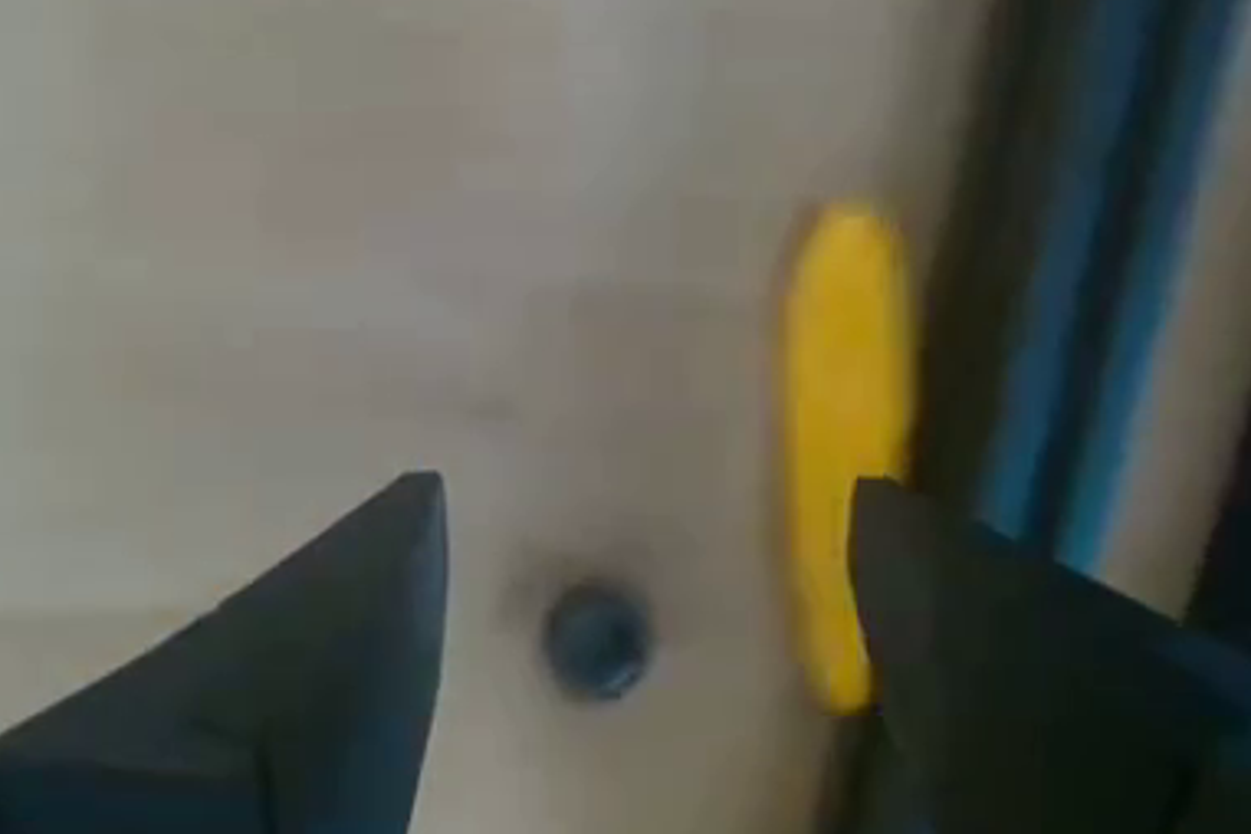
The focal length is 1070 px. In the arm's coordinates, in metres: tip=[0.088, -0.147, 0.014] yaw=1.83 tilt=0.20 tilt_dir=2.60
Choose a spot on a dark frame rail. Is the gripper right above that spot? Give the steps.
Dark frame rail: pixel (1160, 264)
Spot straight below the gripper: (600, 426)
Offset right in the picture ≈ 0.076 m
Offset up in the picture ≈ 0.023 m
Picture right, in the arm's axes = (cos(yaw), sin(yaw)) = (cos(1.83), sin(1.83)) = (-0.256, 0.967)
Picture up, in the arm's axes = (-sin(yaw), cos(yaw)) = (-0.967, -0.256)
Move = offset right · picture right + offset up · picture up = 0.076 · (-0.256, 0.967) + 0.023 · (-0.967, -0.256) = (-0.042, 0.068) m
Target = tip + move = (0.088, -0.147) + (-0.042, 0.068) = (0.046, -0.079) m
Length of the move = √((-0.042)² + 0.068²) = 0.080 m
Lined up (within 0.02 m)? 0.080 ≥ 0.02, so no
